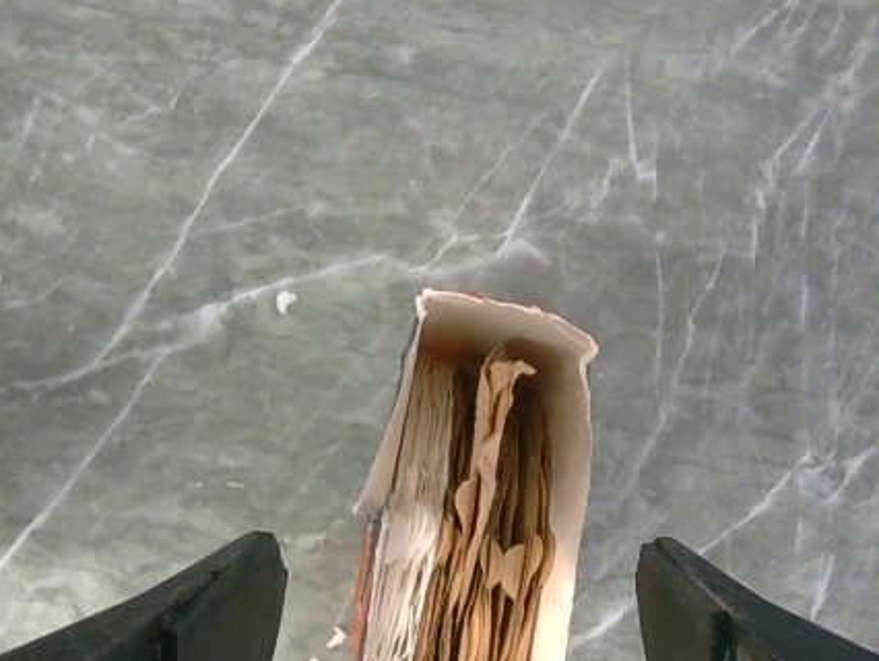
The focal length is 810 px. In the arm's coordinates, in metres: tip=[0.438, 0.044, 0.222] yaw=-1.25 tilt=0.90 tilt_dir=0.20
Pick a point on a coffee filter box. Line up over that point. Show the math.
Coffee filter box: pixel (477, 486)
Going straight down, the gripper lands at: (432, 507)
Error right in the image: about 0.011 m
Error up in the image: about 0.008 m
Image right, in the arm's axes = (cos(yaw), sin(yaw)) = (cos(-1.25), sin(-1.25)) = (0.315, -0.949)
Image up, in the arm's axes = (-sin(yaw), cos(yaw)) = (0.949, 0.315)
Move = error right * image right + error up * image up = 0.011 * (0.315, -0.949) + 0.008 * (0.949, 0.315) = (0.011, -0.008) m
New position = tip + move = (0.438, 0.044) + (0.011, -0.008) = (0.449, 0.036) m
Distance to move = sqrt(0.011^2 + (-0.008)^2) = 0.014 m
Lined up to begin with (within 0.02 m)? 0.014 < 0.02, so yes
